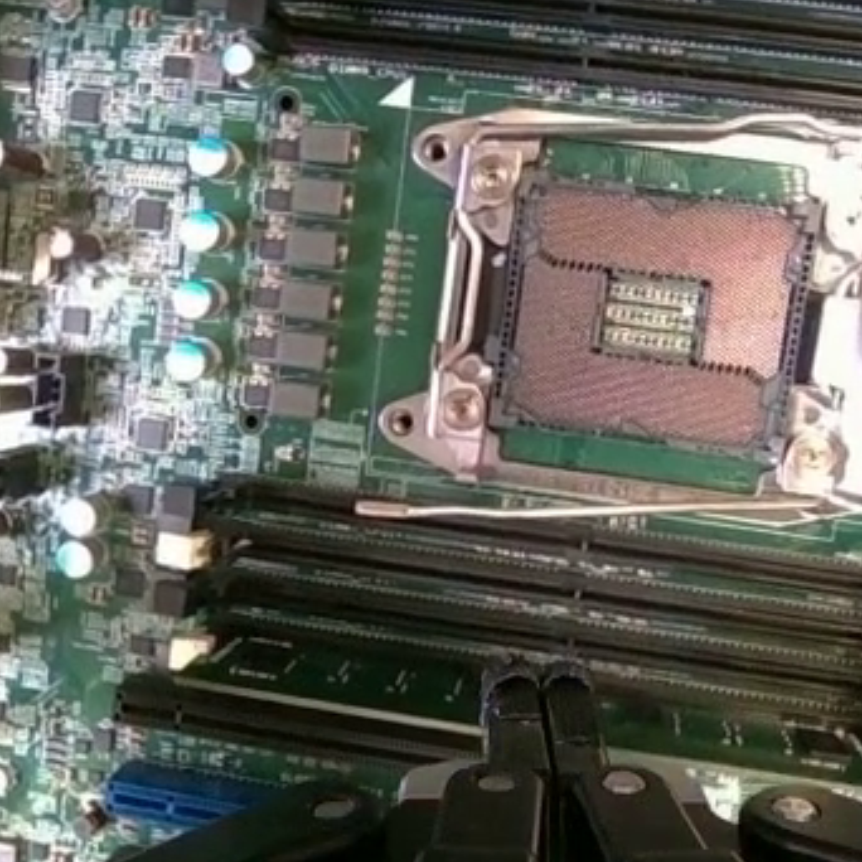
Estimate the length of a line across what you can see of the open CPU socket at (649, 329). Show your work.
True size ~ 7.5 cm
Edge pixels: (631, 501), (671, 125)
Apparent size = sqrt((671 - 631)**2 + (501 - 125)**2) = 378 px
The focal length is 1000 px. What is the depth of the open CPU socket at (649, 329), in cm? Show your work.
Depth = focal length * true size / apparent size = 1000 * 7.5 / 378 = 19.8 cm
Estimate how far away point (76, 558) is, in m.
0.208
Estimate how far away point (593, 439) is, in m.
0.201
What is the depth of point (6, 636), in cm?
22.0
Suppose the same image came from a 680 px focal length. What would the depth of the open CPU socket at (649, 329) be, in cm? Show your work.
Depth = focal length * true size / apparent size = 680 * 7.5 / 378 = 13.5 cm
